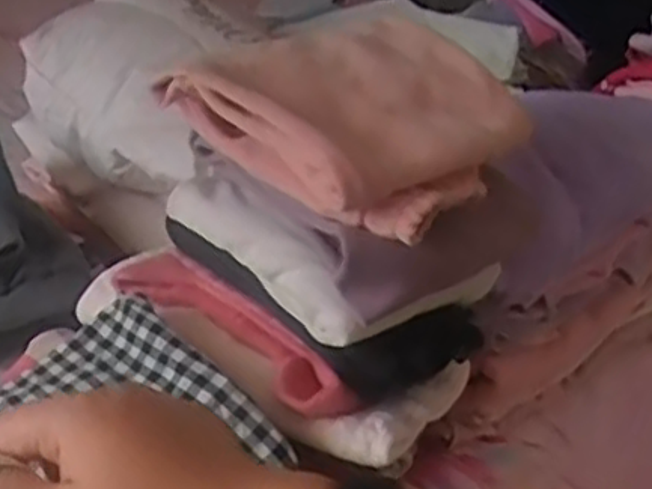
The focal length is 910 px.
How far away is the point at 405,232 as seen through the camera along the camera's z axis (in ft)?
1.873

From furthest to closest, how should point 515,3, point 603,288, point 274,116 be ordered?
point 515,3, point 603,288, point 274,116

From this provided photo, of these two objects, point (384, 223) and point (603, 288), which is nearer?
point (384, 223)

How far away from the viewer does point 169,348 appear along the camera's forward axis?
24.93 inches

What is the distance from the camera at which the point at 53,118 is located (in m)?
0.998

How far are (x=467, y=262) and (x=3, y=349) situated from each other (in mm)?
409

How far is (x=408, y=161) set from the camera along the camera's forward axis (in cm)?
57.5

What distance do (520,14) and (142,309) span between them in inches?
32.42

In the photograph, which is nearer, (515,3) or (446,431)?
(446,431)

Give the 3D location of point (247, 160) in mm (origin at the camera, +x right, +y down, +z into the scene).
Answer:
(-54, -58, 630)

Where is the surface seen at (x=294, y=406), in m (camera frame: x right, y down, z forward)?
(-0.022, 0.112, 0.626)

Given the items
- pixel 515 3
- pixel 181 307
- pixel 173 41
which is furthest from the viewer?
pixel 515 3

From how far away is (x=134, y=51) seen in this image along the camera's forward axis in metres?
0.970

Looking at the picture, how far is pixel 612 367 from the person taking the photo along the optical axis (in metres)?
0.919

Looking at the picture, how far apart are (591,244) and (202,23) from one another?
476 mm

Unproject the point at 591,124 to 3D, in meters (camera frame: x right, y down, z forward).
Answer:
(0.237, -0.108, 0.811)

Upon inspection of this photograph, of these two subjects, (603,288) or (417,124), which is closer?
(417,124)

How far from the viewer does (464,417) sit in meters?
0.798

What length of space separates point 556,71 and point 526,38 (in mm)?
64

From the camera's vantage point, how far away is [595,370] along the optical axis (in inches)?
35.86

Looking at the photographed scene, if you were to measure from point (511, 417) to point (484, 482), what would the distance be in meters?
0.072

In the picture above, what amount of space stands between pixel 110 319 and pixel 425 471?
0.305m

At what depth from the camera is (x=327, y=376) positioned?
2.152 ft
